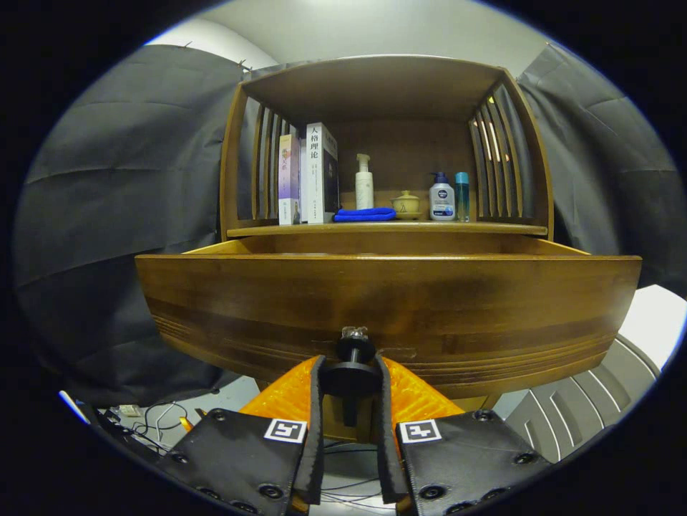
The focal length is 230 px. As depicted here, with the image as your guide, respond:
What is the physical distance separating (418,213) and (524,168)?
11.54 inches

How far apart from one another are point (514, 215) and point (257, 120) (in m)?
0.614

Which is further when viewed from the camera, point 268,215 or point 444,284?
point 268,215

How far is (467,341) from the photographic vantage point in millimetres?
128

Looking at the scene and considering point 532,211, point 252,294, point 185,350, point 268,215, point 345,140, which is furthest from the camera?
point 345,140

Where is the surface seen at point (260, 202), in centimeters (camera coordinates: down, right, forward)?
(-15.1, -19.8, 51.8)

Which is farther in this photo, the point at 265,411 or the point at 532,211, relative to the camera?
the point at 532,211

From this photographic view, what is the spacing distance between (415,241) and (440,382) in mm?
232

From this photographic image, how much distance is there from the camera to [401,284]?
129mm

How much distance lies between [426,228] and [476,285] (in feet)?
0.668

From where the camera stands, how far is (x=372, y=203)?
56.4cm

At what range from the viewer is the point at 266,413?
7.0 cm

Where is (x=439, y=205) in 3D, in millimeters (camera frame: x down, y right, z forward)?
(-148, 230, 520)

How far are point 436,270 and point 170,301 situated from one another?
234mm

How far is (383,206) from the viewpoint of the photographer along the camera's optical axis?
64.9cm

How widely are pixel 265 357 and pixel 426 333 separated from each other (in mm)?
127

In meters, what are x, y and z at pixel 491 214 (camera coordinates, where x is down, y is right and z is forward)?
(-0.127, 0.362, 0.484)

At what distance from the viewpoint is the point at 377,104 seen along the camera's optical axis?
0.489 meters

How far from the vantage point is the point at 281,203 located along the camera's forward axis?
49.2cm

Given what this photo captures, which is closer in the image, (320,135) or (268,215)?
(320,135)

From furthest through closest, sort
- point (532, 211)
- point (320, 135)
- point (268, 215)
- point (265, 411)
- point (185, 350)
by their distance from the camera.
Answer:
point (268, 215), point (320, 135), point (532, 211), point (185, 350), point (265, 411)

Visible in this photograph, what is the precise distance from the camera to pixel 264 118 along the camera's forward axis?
19.07 inches

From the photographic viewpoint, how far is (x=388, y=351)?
14.1 centimetres
